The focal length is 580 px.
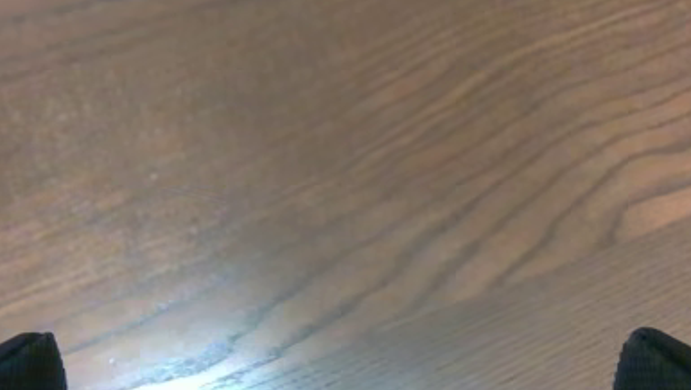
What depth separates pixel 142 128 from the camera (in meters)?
0.305

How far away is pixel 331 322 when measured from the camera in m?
0.322

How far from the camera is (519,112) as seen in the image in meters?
0.322

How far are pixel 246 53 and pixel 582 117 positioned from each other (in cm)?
18.9

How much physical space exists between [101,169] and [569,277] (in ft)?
0.865

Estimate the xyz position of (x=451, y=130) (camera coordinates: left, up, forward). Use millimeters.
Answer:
(-58, 36, 319)

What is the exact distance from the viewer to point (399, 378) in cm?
32.8

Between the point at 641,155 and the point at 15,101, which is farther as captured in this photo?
the point at 641,155

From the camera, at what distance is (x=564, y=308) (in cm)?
33.4

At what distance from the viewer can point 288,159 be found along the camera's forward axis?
0.313m

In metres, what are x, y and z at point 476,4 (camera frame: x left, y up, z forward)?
(-0.072, 0.105, 0.315)

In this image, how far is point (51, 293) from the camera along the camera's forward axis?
1.008ft

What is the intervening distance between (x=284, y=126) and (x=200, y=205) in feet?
0.202

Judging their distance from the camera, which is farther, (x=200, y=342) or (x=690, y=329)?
(x=690, y=329)

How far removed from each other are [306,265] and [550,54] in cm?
17.8

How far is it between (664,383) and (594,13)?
286mm

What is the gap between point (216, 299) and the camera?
315 millimetres

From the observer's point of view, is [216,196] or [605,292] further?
[605,292]

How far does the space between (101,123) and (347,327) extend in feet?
0.562

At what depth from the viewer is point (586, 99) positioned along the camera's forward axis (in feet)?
1.066

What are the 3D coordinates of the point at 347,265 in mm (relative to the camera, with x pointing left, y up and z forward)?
(-1, -38, 320)
